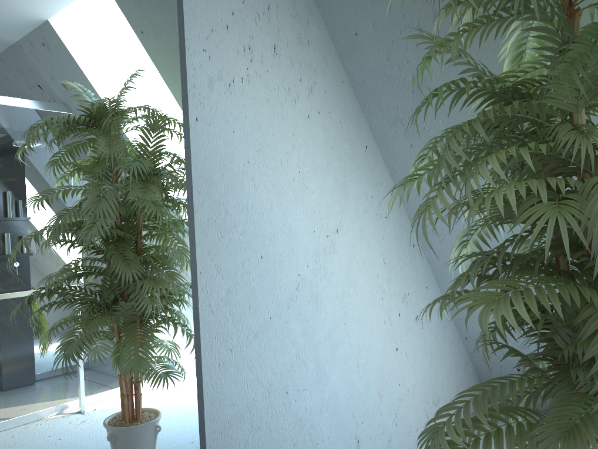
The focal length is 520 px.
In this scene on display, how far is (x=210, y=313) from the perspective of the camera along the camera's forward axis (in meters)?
1.68

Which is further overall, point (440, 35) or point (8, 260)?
point (440, 35)

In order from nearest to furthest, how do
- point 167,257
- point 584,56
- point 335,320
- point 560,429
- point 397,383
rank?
point 560,429 → point 584,56 → point 167,257 → point 335,320 → point 397,383

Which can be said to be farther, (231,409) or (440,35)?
(440,35)

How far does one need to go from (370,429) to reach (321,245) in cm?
89

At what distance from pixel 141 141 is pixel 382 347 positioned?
1.48 meters

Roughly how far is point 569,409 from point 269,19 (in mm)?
1600

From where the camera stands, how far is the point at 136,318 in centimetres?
150

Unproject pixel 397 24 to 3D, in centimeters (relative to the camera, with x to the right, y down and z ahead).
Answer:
(38, -78, 204)

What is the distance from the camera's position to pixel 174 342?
159cm

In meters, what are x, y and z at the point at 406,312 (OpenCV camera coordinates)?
(0.54, 0.44, 2.61)

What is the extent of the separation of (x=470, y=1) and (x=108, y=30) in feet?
3.32

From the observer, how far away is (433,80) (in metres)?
2.11

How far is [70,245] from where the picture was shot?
4.48 ft

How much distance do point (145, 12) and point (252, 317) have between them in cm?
104

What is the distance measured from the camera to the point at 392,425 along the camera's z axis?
247 cm

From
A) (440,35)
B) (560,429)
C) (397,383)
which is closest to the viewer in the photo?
(560,429)

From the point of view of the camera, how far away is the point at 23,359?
1.27m

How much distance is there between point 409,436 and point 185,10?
7.09 ft

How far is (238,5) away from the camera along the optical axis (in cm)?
183

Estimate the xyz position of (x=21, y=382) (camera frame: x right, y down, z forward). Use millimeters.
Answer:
(-672, 383, 1261)

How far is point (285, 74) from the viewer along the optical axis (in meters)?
2.00
